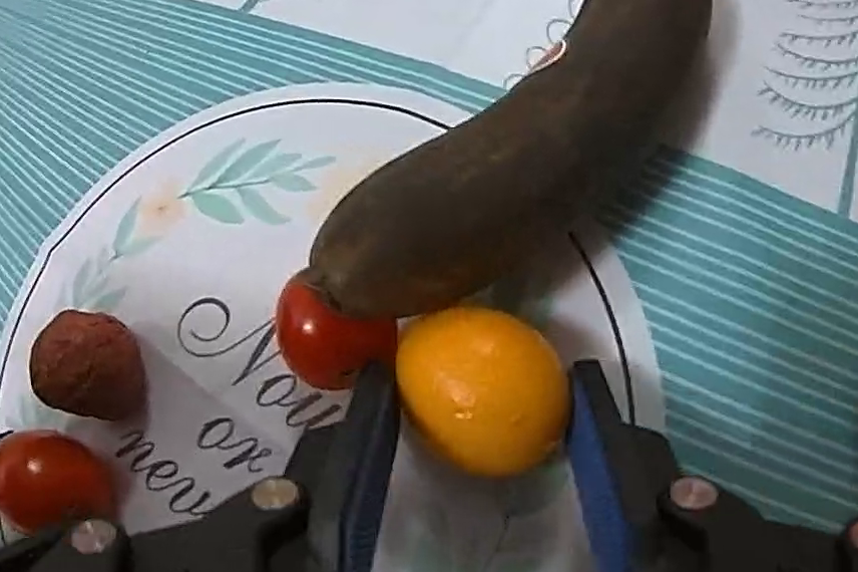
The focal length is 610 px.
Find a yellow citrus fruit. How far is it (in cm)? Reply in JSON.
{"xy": [480, 379], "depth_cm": 10.4}
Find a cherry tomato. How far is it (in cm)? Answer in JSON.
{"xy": [325, 348], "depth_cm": 11.9}
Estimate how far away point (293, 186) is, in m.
0.164
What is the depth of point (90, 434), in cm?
13.8
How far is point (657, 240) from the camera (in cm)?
14.0
